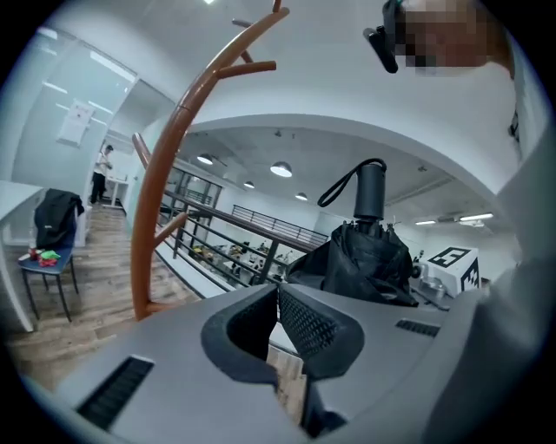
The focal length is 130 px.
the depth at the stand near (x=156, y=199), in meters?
Approx. 0.135m

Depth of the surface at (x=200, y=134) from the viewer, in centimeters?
Approx. 404.8cm

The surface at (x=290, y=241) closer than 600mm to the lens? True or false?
False

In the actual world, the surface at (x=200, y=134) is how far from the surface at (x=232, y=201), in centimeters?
Approx. 484.4cm

